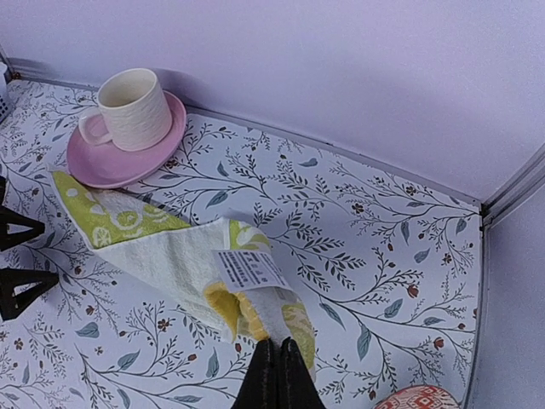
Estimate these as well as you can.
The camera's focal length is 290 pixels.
In this image, the depth of the spot at x=111, y=181 is roughly 35.9 centimetres.
From where the picture was taken, the spot at x=318, y=383 is about 25.9 centimetres away.
Along the optical axis, the spot at x=265, y=87 is offset behind the spot at x=467, y=388 by 13.4 centimetres.
Along the camera's viewing axis, the spot at x=513, y=285 is 29.1 centimetres out.
The camera sees the spot at x=309, y=40 at a depth of 30.1 centimetres.
The distance from the camera to the spot at x=164, y=249 comes out to 30.4 centimetres.
